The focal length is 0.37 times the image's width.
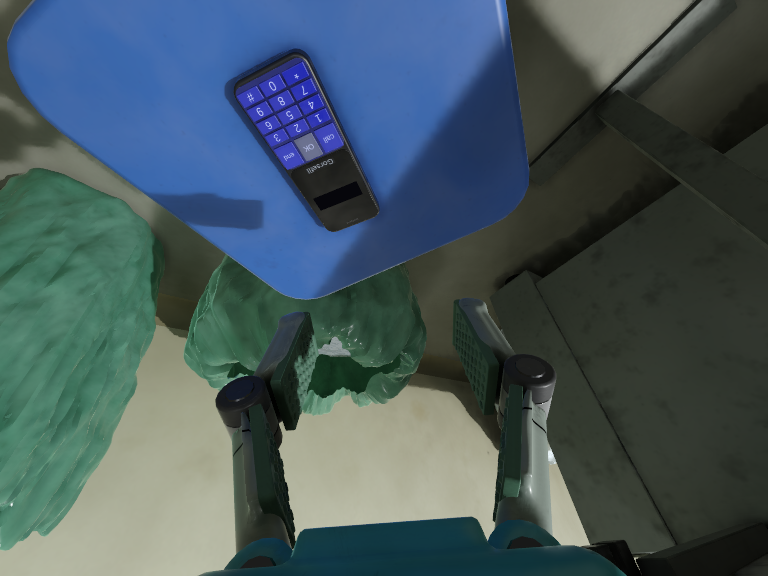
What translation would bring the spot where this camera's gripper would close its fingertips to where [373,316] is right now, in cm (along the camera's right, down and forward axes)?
(-2.0, 3.0, 43.5)

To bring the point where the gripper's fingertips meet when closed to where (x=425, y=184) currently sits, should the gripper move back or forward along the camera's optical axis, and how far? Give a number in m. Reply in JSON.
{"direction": "forward", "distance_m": 0.111}

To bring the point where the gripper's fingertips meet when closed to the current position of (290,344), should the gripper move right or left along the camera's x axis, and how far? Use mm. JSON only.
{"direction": "left", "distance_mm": 36}

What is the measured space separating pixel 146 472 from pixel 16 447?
1.317ft

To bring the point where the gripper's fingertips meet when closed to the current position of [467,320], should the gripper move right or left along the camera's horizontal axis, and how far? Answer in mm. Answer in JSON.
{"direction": "right", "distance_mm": 33}

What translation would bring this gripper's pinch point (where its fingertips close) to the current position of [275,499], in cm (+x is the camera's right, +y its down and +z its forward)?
(-2.4, 2.4, -6.6)

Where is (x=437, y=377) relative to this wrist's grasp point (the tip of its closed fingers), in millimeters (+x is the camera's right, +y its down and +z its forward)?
(263, 417, 1374)

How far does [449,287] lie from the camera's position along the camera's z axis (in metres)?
1.078

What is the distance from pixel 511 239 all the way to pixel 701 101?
475 mm

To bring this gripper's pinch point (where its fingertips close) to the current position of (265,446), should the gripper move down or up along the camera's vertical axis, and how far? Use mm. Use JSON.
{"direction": "down", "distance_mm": 18}

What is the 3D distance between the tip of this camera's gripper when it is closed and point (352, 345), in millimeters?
419

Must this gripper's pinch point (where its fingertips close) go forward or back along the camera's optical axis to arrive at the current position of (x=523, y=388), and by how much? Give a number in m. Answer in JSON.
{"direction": "back", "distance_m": 0.044}

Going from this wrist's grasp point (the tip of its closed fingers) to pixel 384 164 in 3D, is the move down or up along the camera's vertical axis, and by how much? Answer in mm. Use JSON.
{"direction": "up", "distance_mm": 115}

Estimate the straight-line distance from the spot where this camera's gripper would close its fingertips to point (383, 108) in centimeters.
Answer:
15.4

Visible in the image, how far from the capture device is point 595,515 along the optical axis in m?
0.660

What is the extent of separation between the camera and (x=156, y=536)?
69.7 cm

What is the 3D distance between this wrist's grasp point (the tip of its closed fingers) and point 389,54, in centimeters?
16.4

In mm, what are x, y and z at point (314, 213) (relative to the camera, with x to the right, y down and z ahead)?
(-58, -62, 256)

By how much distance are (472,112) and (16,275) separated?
0.709m

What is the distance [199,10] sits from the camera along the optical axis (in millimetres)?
154
